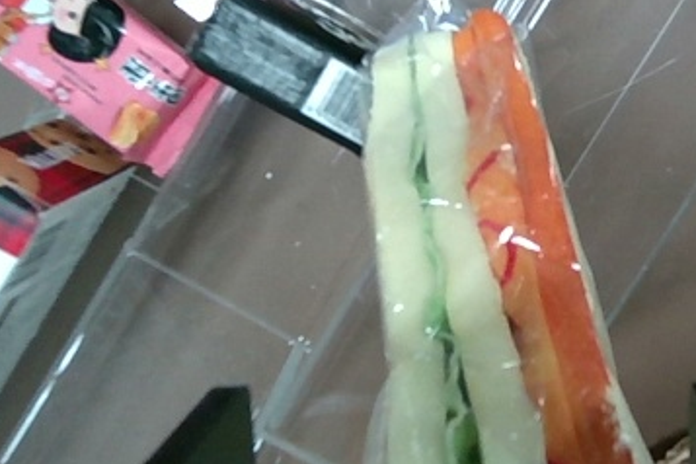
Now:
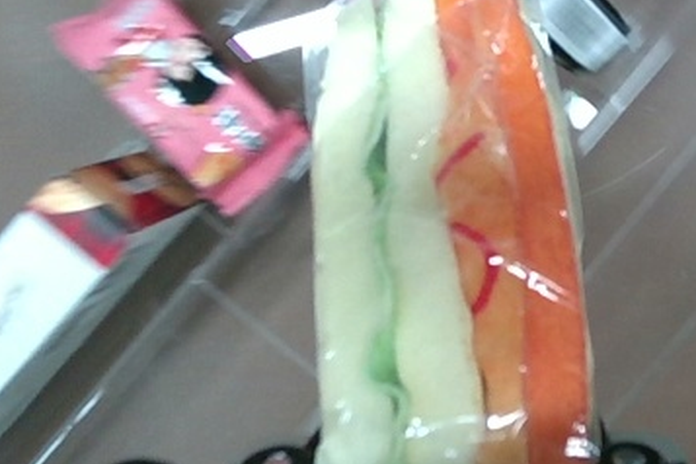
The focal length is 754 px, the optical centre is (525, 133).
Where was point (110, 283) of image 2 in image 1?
[35, 268]
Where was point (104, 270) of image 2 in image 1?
[19, 256]
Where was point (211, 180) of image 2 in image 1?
[130, 140]
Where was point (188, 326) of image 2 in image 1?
[148, 297]
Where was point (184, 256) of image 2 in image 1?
[128, 224]
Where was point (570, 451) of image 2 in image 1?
moved
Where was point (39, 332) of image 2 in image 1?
out of view
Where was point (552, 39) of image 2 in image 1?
out of view
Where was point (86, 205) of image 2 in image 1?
out of view
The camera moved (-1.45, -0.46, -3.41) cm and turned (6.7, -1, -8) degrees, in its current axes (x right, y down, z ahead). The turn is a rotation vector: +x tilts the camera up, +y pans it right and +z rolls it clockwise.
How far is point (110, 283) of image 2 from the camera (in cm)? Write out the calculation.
Match in image 1: (35, 268)
Lens distortion: small
Without the rotation = (35, 268) rotated by (-6.7, 1, 8) degrees = (22, 289)
Parallax in x = 22 - 110 = -88 px
Pixels from centre = 22 - 525 = -503 px
Depth = (focal length · move right - pixels from centre · move ahead) / parallax = (754 · (-1.45) - (-503) · (-3.41)) / (-88) = (-1093.3 - 1715.23) / (-88) = -2808.53 / (-88) = 31.9 cm
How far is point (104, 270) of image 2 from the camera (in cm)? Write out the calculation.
Match in image 1: (19, 256)
Lens distortion: small
Without the rotation = (19, 256) rotated by (-6.7, 1, 8) degrees = (9, 274)
Parallax in x = 9 - 104 = -95 px
Pixels from centre = 9 - 525 = -516 px
Depth = (focal length · move right - pixels from centre · move ahead) / parallax = (754 · (-1.45) - (-516) · (-3.41)) / (-95) = (-1093.3 - 1759.56) / (-95) = -2852.86 / (-95) = 30.0 cm
